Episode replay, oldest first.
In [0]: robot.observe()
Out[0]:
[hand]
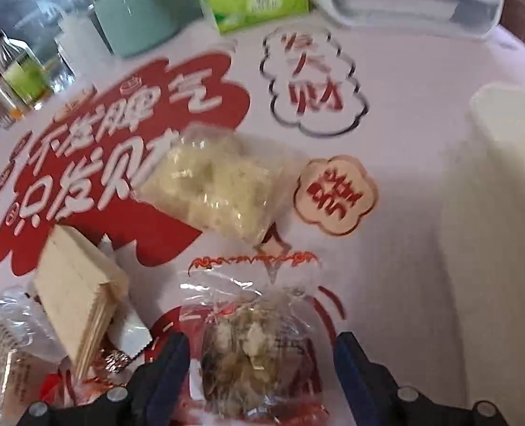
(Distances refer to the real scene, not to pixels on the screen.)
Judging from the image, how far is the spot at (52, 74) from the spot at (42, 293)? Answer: roughly 44.6 centimetres
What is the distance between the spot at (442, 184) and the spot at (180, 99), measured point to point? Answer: roughly 22.4 centimetres
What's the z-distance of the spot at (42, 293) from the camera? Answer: roughly 14.7 centimetres
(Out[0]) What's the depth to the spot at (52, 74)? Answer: roughly 37.3 centimetres
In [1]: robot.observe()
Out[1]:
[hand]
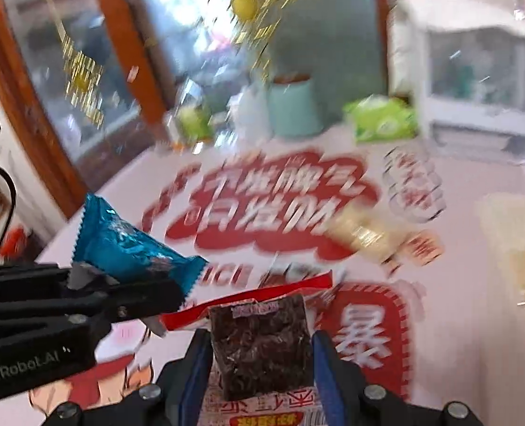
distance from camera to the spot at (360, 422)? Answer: roughly 5.9 centimetres
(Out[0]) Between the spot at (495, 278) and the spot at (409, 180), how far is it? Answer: roughly 9.3 centimetres
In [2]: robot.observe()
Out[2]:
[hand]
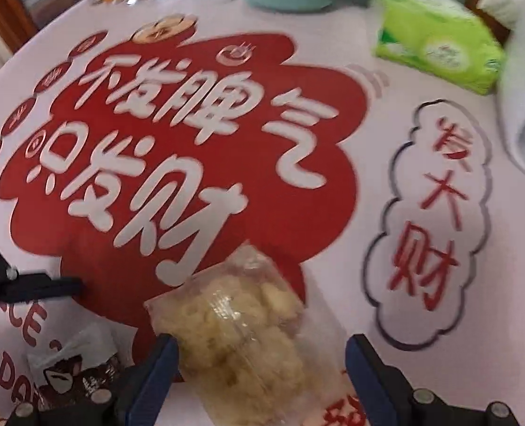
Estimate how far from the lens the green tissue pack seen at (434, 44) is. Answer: roughly 18.8 centimetres
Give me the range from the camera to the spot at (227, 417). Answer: roughly 10.1 centimetres
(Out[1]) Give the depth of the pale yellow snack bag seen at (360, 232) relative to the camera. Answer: roughly 29.5 centimetres
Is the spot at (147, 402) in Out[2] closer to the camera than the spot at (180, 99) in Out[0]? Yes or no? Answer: yes
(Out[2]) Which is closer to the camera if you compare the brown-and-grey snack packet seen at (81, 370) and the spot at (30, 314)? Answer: the brown-and-grey snack packet seen at (81, 370)
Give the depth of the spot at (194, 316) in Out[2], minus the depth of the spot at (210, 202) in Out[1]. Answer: -34.5 centimetres
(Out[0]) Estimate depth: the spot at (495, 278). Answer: roughly 7.2 centimetres
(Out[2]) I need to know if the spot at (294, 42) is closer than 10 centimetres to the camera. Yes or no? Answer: no
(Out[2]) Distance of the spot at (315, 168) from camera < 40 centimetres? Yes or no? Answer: yes
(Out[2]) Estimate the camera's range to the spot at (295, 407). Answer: roughly 10.4 centimetres
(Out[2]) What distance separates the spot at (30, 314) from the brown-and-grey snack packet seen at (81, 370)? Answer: roughly 6.6 centimetres
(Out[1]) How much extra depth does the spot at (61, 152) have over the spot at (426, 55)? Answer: roughly 67.6 centimetres
